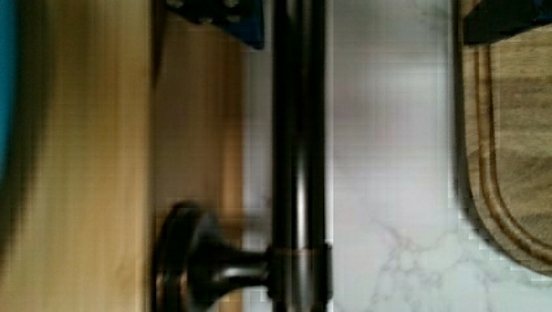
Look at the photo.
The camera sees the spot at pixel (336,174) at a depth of 238 millimetres.
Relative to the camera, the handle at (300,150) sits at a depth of 151 millimetres.
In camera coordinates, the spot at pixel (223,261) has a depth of 150 millimetres.
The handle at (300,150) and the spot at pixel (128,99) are 63 millimetres apart.
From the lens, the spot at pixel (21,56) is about 116 millimetres away.
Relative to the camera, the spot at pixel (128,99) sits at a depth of 118 millimetres.
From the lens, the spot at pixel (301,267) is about 147 millimetres away.
